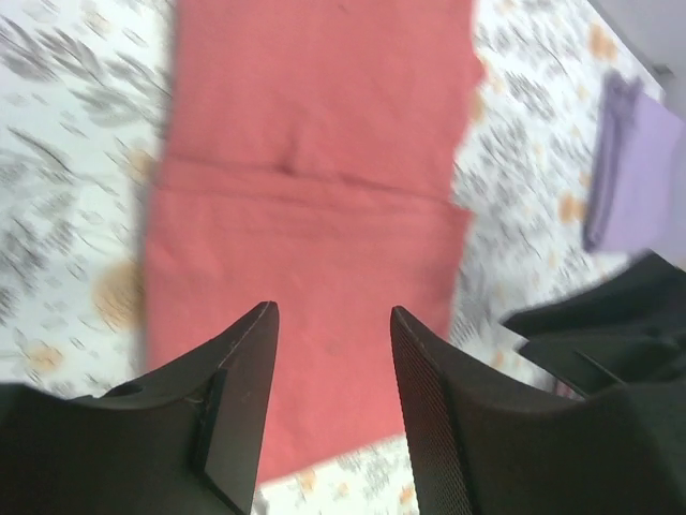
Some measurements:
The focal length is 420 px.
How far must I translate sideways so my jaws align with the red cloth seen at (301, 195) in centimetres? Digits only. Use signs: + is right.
-2.1
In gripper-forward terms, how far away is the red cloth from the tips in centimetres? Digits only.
12.6
